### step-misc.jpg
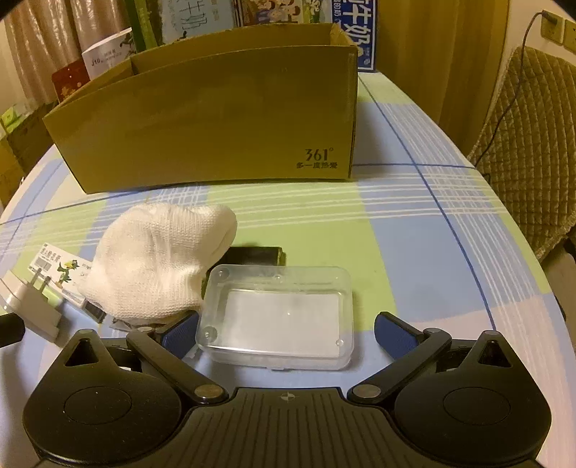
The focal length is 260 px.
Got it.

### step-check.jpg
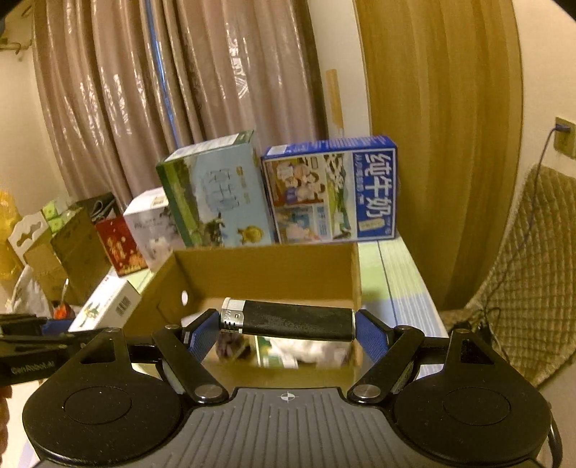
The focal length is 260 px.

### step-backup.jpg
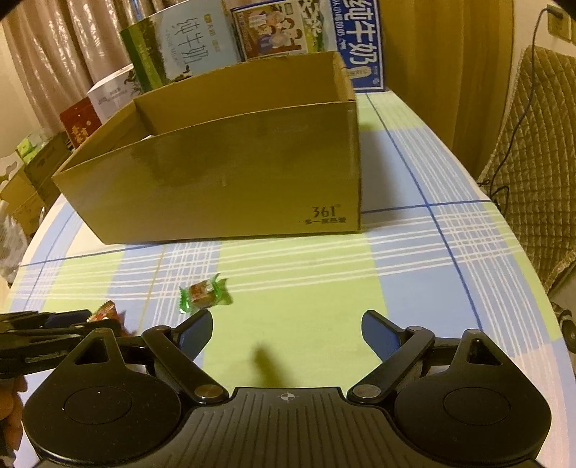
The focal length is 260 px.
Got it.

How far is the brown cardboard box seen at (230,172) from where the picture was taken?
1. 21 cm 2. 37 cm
1. 21 cm
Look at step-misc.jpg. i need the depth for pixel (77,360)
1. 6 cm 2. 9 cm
1. 6 cm
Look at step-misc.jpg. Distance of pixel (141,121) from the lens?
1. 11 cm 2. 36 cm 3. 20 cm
3. 20 cm
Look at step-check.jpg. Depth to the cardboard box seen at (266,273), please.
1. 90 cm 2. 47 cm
2. 47 cm
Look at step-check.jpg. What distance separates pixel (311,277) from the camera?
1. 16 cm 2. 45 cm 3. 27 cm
2. 45 cm
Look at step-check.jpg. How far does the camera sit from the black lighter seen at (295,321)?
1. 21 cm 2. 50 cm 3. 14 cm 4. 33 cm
3. 14 cm
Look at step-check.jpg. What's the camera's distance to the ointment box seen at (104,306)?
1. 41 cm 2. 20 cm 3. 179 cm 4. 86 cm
2. 20 cm
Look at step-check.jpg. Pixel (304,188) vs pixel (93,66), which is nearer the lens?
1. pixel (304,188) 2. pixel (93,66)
1. pixel (304,188)
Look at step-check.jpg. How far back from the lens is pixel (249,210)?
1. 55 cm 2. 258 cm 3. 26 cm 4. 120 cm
1. 55 cm
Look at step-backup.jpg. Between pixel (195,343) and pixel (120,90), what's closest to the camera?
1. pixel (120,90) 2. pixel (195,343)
2. pixel (195,343)
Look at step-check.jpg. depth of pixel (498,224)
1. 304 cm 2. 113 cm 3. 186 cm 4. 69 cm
4. 69 cm
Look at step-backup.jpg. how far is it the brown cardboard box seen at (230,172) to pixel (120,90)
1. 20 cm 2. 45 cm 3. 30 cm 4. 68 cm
2. 45 cm
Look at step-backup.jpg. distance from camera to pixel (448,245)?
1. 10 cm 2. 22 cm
2. 22 cm
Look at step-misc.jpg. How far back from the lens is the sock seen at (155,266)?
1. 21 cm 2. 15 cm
2. 15 cm
